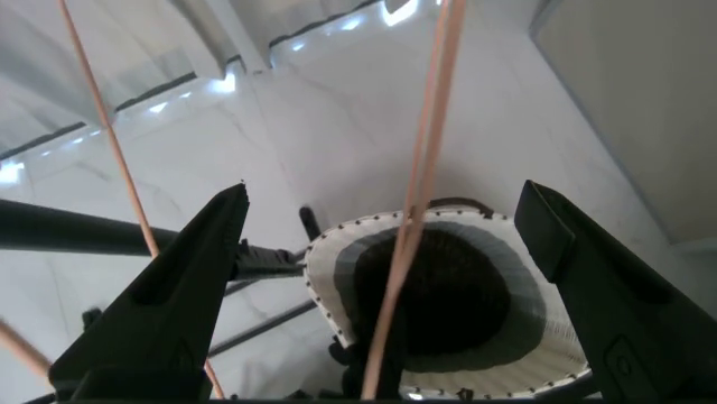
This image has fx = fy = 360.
Euclidean the spot at pixel column 109, row 237–the spot at pixel column 26, row 127 (centimetres): 130.3
the spot at pixel column 409, row 288 depth estimate (centimetres): 101.9
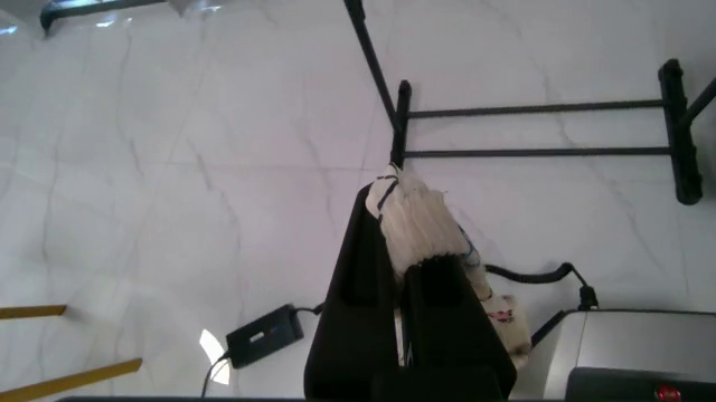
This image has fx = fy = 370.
Euclidean the spot at pixel column 33, row 257–the spot at pixel column 227, row 44 (centimetres): 115.2
the spot at pixel column 227, row 44 depth estimate (centimetres): 155.6
